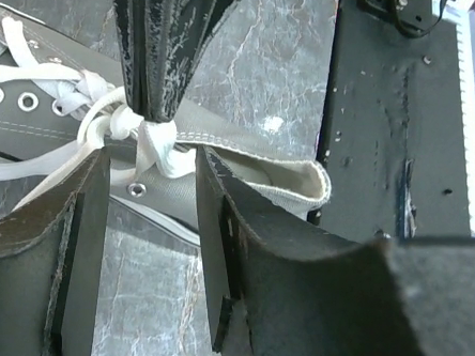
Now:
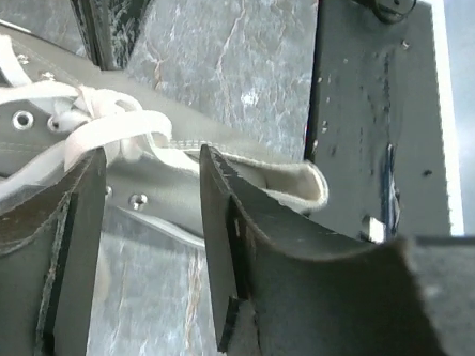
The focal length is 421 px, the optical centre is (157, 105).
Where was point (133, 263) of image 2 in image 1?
[130, 258]
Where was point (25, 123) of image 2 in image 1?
[30, 105]
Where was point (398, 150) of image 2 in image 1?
[416, 165]
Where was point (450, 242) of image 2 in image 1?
on the gripper
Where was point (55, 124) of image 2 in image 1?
[58, 107]
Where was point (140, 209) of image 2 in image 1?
[138, 198]
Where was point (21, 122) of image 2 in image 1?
[26, 103]
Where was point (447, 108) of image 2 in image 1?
[471, 128]
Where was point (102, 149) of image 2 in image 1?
moved
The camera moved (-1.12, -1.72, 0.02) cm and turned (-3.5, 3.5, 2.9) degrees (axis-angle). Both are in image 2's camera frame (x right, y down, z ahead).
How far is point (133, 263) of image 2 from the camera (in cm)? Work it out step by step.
Match in image 1: (130, 258)
Lens distortion: small
Without the rotation = (130, 258) rotated by (3.5, -3.5, -2.9) degrees = (112, 232)
Shift in y = 232 − 263 = -31 px
Pixels from centre = 232 − 105 = 127 px
Depth = (focal length × move down − pixels from centre × move ahead) ÷ shift = (421 × (-1.72) − 127 × 0.02) ÷ (-31) = (-724.12 − 2.54) ÷ (-31) = -726.66 ÷ (-31) = 23.4 cm
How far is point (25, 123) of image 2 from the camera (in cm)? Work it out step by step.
Match in image 1: (30, 105)
Lens distortion: small
Without the rotation = (30, 105) rotated by (3.5, -3.5, -2.9) degrees = (1, 86)
Shift in y = 86 − 123 = -37 px
Pixels from centre = 86 − 105 = -19 px
Depth = (focal length × move down − pixels from centre × move ahead) ÷ shift = (421 × (-1.72) − (-19) × 0.02) ÷ (-37) = (-724.12 − (-0.38)) ÷ (-37) = -723.74 ÷ (-37) = 19.6 cm
